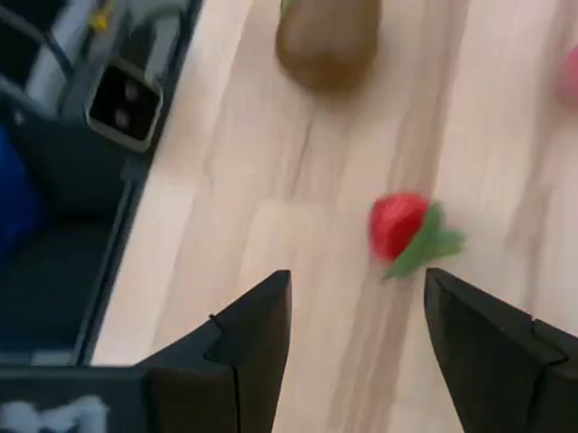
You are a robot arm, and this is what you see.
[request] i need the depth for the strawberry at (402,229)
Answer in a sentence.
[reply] The camera is separated from the strawberry at (402,229) by 15.3 centimeters.
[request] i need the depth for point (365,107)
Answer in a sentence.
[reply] The camera is separated from point (365,107) by 20.2 centimeters.
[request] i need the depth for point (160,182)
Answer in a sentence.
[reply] The camera is separated from point (160,182) by 25.8 centimeters.
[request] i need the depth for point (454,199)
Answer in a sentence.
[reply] The camera is separated from point (454,199) by 17.0 centimeters.
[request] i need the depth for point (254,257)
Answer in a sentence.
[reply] The camera is separated from point (254,257) by 21.1 centimeters.
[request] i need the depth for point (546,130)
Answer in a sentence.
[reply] The camera is separated from point (546,130) by 15.9 centimeters.
